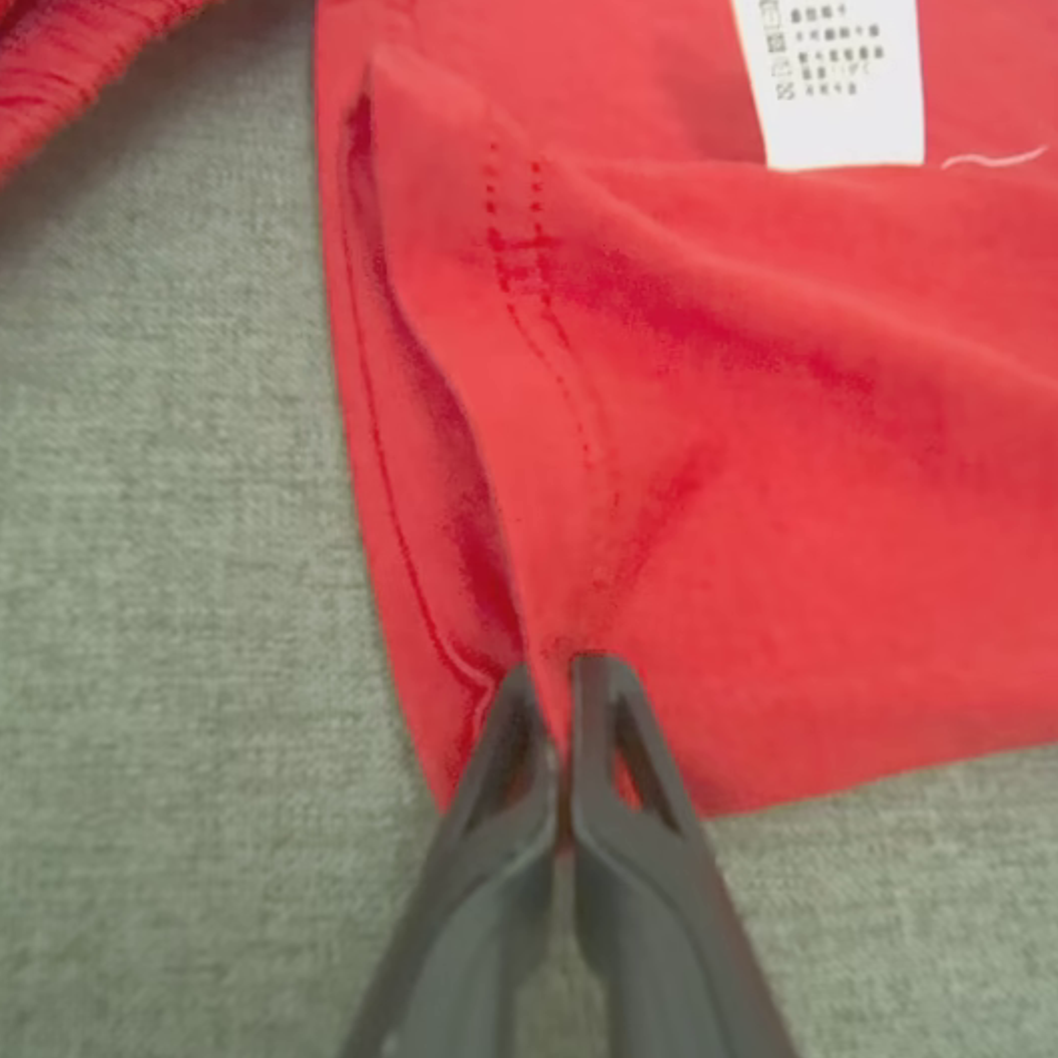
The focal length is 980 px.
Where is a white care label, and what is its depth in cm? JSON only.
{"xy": [826, 5], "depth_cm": 13.0}
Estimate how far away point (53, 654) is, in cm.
9.5
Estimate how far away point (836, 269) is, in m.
0.136
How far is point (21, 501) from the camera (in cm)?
10.0
